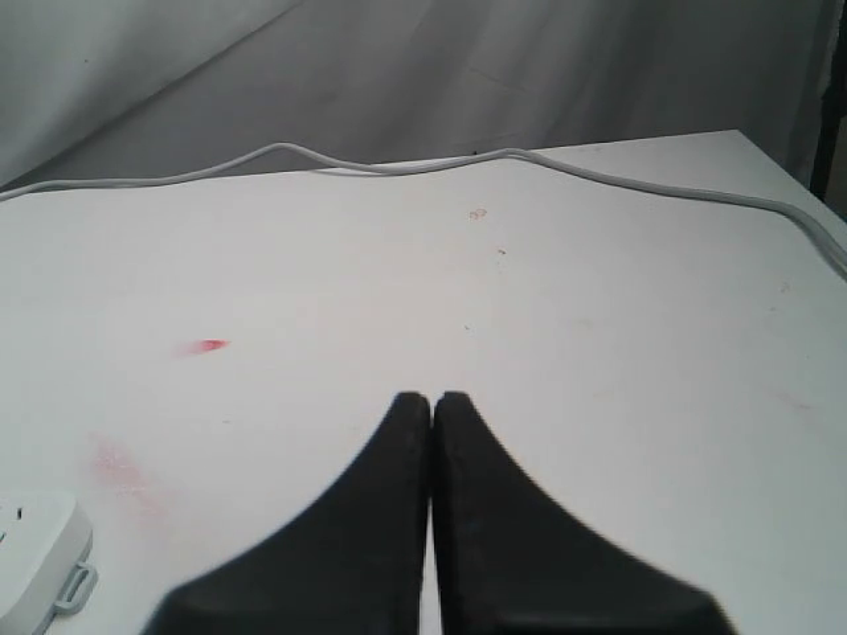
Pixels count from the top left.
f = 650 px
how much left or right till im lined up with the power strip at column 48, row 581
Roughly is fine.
left: 16 cm

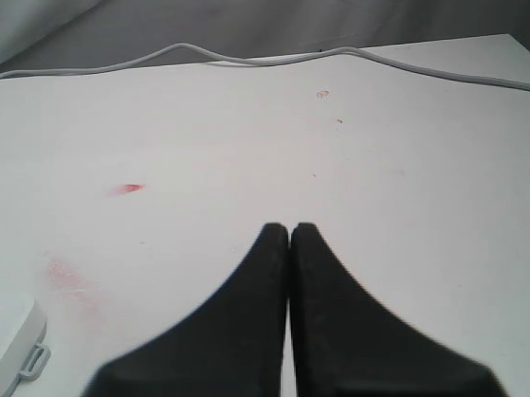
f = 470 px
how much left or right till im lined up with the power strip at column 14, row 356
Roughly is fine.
left: 16 cm

